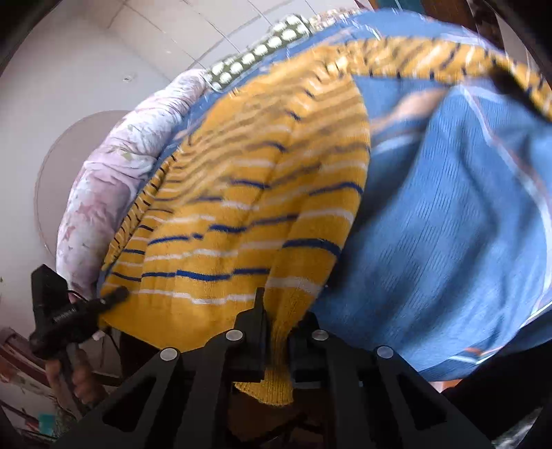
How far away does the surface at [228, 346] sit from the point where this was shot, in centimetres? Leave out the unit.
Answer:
7.3
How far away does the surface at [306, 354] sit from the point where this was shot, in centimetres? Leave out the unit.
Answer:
7.5
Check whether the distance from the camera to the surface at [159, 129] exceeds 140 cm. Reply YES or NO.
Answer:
NO
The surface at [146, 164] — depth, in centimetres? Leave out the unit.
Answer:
56.8
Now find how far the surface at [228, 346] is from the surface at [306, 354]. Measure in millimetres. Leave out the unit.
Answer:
31
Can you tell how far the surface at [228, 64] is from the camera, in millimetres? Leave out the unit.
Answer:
510
